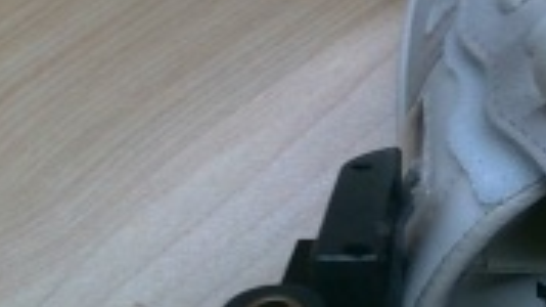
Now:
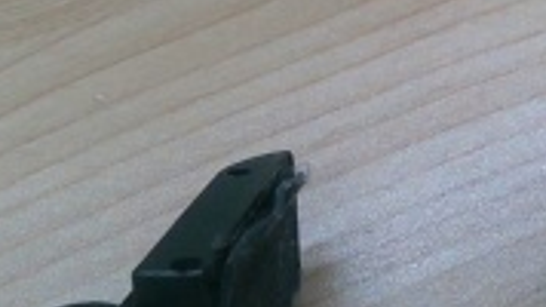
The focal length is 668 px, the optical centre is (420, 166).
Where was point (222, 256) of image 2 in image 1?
on the gripper
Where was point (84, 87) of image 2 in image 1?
[122, 298]
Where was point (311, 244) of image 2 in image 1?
out of view
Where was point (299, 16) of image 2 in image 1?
[274, 194]
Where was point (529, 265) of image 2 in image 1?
out of view
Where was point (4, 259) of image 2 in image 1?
out of view
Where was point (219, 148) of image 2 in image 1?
out of view
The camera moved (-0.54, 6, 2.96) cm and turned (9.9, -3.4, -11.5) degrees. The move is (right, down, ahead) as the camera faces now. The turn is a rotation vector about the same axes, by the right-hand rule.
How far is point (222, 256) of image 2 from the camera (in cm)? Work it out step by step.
Match in image 1: it moves with the camera, so can't triangulate
Depth by eye ≈ 6.9 cm
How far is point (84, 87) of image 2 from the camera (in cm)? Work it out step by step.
Match in image 1: (122, 298)
Lens distortion: small
Corrected for the turn = (122, 298) rotated by (-9.9, 3.4, 11.5) degrees = (125, 357)
Shift in y = 357 - 87 = 270 px
Pixels from centre = 357 - 166 = 191 px
Depth = (focal length × move down - pixels from centre × move ahead) / shift = (668 × 6 - 191 × 2.96) / 270 = (4008 - 565.36) / 270 = 3442.64 / 270 = 12.8 cm
